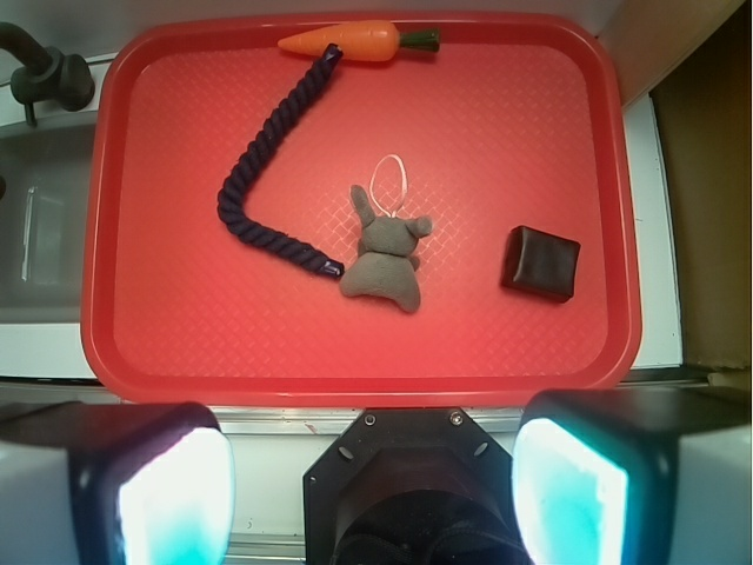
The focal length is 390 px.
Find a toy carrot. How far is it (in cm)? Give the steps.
Position in the image: (342, 40)
Edge pixels: (280, 40), (438, 40)
Span in the image = 438 - 280 = 158 px
Actual span ≈ 12.8 cm
Distance = focal length * actual span / span in the image = 390 * 12.8 / 158 = 31.6 cm
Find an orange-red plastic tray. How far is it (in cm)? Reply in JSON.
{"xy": [612, 177], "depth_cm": 29.3}
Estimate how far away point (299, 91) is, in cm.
30.1
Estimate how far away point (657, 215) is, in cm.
30.6
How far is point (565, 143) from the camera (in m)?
0.306
